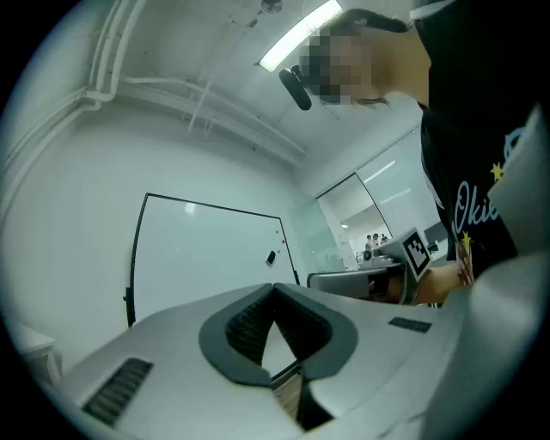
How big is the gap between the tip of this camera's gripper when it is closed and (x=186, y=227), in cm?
73.9

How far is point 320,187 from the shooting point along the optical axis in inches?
87.09

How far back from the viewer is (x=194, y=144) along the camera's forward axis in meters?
1.287

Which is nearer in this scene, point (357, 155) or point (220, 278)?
point (220, 278)

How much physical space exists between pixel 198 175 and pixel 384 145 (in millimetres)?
2484

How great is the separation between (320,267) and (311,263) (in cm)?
12.2

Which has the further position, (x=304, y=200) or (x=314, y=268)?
(x=304, y=200)

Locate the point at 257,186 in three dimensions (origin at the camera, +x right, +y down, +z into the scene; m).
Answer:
(-0.240, -0.457, 1.707)

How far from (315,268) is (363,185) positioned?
1420mm

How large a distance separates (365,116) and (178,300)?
3064 millimetres

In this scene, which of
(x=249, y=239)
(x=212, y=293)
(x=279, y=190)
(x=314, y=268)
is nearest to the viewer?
(x=212, y=293)

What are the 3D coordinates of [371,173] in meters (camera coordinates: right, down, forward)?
(1.422, -0.690, 1.597)

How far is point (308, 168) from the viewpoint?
2.399 metres

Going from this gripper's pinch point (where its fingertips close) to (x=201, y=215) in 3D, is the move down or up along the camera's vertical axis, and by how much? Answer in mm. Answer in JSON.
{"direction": "up", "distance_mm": 82}

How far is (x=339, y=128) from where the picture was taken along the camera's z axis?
1.889m

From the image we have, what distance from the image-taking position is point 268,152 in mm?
2229

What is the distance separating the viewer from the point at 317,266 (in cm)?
133.9

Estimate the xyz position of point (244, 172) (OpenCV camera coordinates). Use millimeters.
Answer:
(-412, -640, 1660)

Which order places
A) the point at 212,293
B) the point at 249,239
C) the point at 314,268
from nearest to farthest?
the point at 212,293
the point at 249,239
the point at 314,268

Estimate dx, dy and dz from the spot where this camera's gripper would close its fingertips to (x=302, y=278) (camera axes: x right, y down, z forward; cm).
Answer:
(25.1, 49.1, 102.7)

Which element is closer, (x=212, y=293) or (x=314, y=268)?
(x=212, y=293)

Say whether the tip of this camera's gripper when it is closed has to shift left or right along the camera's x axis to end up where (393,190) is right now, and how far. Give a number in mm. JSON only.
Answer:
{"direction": "right", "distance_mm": 1600}

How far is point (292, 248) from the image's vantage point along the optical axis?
4.887ft

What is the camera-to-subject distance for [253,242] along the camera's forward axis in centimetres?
91.0

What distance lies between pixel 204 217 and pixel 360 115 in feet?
8.879

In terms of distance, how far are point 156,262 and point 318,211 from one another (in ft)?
6.993

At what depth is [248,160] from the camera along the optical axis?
1872 millimetres
